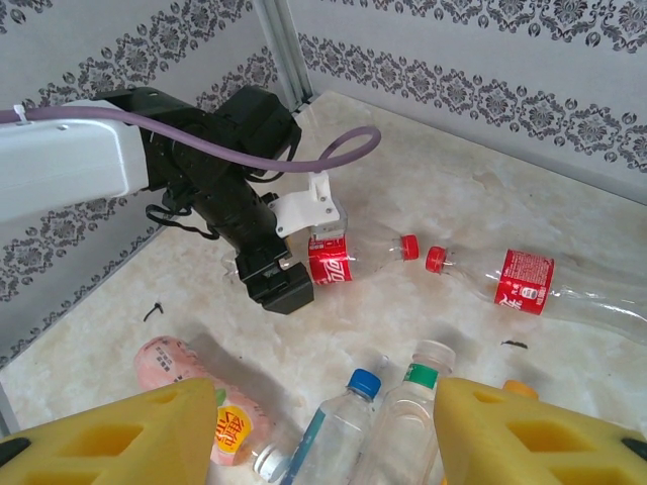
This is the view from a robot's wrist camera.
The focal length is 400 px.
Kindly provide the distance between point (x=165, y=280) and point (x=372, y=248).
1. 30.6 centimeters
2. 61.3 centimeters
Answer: 1
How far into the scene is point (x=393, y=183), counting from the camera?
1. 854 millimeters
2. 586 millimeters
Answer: 2
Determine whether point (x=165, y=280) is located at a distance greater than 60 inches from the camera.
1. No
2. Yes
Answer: 1
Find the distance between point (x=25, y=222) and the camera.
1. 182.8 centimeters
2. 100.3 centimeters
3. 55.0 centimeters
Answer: 3
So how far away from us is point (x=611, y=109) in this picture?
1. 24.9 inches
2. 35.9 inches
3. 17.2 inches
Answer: 3
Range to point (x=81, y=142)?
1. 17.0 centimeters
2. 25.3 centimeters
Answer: 2
